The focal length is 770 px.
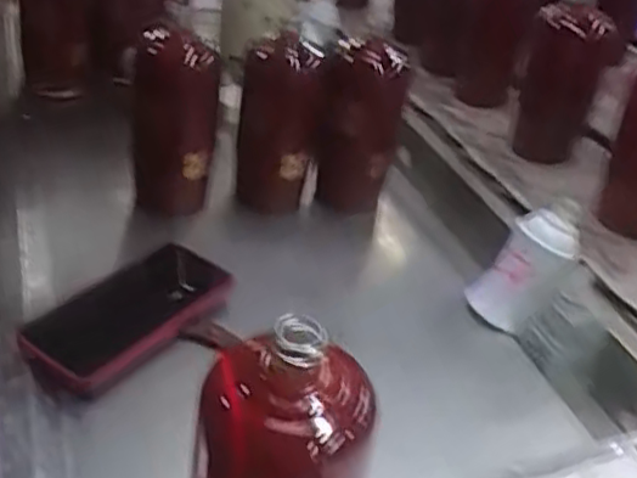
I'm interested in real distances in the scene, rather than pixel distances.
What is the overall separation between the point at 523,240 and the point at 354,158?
0.698ft

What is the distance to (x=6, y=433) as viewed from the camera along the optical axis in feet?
1.633

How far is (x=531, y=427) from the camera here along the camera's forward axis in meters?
0.596

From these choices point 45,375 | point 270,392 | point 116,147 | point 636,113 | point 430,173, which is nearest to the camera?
point 270,392

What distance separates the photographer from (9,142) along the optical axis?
1.051 m

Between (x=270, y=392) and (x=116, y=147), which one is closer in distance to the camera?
(x=270, y=392)

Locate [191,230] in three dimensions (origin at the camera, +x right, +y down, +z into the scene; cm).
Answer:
(-12.1, -0.8, 73.3)

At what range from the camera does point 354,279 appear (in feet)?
2.584

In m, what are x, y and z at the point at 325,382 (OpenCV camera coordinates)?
(0.003, 0.063, 0.338)

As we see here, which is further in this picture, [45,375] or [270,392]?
[45,375]

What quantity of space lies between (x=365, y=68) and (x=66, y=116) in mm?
418

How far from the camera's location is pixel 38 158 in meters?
1.096

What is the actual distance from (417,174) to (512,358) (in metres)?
0.361

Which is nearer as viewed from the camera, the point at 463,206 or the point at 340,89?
the point at 340,89

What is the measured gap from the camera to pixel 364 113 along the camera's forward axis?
0.785 metres

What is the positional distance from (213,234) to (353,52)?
0.740ft

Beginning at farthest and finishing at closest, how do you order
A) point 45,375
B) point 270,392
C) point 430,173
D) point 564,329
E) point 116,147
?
1. point 116,147
2. point 430,173
3. point 564,329
4. point 45,375
5. point 270,392

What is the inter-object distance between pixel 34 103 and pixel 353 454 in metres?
0.726

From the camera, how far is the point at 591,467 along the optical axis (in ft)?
1.707

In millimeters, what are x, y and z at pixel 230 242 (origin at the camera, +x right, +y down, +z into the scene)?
(-86, 4, 754)

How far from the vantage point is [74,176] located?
1127 millimetres

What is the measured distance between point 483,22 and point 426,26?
0.424ft

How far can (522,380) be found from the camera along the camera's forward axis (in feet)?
2.083
